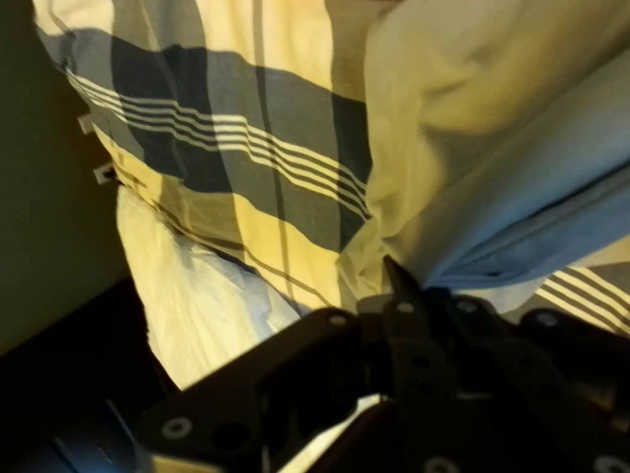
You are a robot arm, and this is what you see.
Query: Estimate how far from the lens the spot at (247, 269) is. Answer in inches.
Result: I'd estimate 24.4in.
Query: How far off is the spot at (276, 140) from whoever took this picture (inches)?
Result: Approximately 17.3in.
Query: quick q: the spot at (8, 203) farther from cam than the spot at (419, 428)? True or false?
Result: true
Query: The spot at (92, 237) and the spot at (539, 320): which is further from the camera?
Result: the spot at (92, 237)
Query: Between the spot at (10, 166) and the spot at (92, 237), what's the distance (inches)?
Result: My estimate is 18.2in.
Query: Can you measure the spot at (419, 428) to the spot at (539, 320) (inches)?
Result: Best guess: 2.3in.
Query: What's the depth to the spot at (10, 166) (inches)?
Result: Looks like 61.6in.
